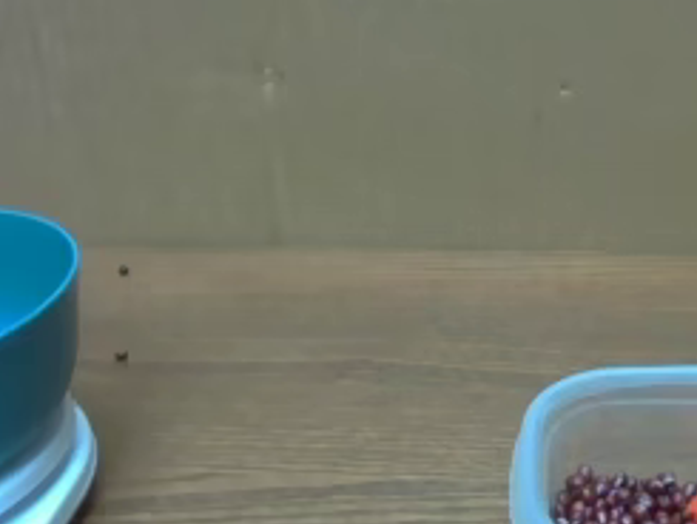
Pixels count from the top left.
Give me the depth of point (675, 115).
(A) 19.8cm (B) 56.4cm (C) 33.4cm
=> (B) 56.4cm
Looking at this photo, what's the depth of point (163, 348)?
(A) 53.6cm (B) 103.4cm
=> (A) 53.6cm
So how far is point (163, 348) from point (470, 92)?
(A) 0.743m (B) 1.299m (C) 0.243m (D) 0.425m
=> (C) 0.243m
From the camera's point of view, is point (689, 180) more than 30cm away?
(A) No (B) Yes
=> (B) Yes
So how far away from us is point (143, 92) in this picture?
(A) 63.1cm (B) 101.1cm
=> (A) 63.1cm
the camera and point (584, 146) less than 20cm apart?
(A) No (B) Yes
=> (A) No
